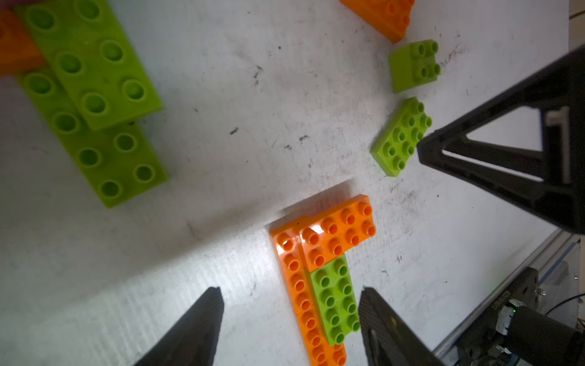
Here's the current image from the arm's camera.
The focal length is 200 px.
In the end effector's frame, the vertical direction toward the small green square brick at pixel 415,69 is up.
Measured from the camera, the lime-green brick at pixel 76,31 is 8.5cm away.
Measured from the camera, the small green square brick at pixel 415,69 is 16.4cm away.
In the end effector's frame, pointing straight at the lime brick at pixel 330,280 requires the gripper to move down.
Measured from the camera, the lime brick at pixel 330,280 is 14.5cm away.
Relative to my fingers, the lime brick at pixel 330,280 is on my right.
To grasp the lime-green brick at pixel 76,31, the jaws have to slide left.
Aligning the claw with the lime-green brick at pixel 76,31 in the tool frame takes 8.9cm left and 10.2cm up.
